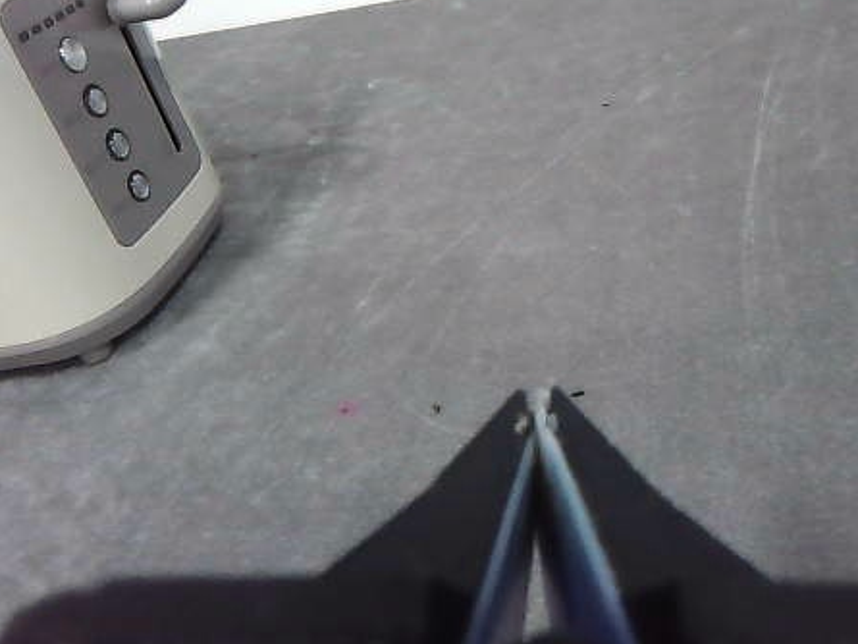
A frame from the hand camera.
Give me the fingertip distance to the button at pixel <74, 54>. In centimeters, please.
32.0
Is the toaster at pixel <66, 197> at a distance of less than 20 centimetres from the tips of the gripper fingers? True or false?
False
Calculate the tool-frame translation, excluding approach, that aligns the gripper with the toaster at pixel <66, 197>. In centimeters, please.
19.0 to the left, then 3.8 down
